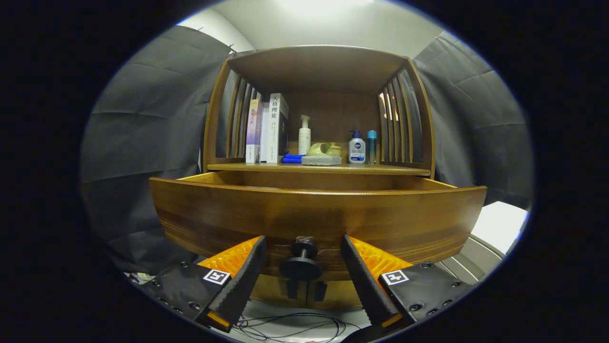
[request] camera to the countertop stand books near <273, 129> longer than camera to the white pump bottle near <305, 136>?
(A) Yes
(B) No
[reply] (B)
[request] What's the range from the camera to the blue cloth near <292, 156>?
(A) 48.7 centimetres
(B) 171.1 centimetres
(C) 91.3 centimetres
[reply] (A)
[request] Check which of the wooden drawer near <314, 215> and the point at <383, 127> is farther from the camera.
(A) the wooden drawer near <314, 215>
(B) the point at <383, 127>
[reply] (B)
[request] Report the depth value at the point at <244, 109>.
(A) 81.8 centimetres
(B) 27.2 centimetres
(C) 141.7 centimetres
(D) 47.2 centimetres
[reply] (D)
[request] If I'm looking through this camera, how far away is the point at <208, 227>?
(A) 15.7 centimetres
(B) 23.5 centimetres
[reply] (A)
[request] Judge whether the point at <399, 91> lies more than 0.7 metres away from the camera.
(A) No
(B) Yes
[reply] (A)
